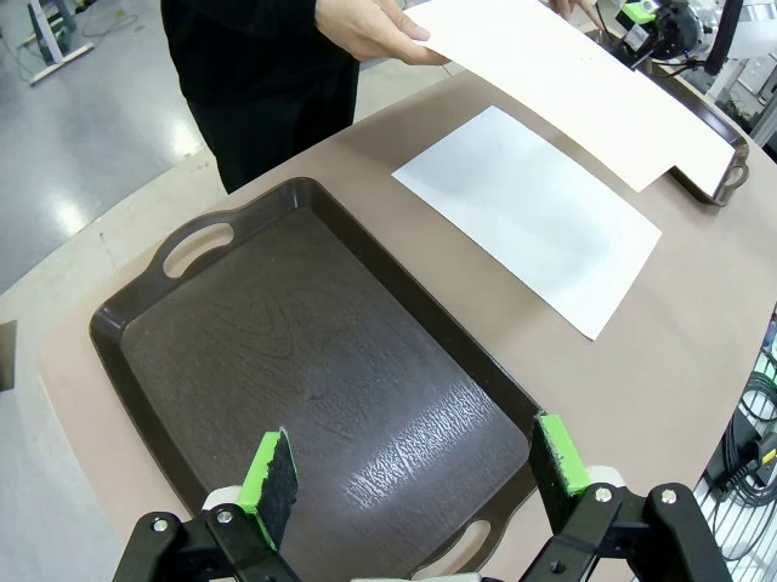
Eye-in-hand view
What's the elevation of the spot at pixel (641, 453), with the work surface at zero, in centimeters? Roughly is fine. 0
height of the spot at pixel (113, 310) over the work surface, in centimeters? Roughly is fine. 2
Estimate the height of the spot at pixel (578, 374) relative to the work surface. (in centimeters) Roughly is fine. 0
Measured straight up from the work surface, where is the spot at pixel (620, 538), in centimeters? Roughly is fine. 29
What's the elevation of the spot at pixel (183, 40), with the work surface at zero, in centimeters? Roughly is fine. 9
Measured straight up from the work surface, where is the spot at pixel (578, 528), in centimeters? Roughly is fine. 30
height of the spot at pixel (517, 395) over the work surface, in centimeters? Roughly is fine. 2
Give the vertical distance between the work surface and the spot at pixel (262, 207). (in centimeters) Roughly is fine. 2
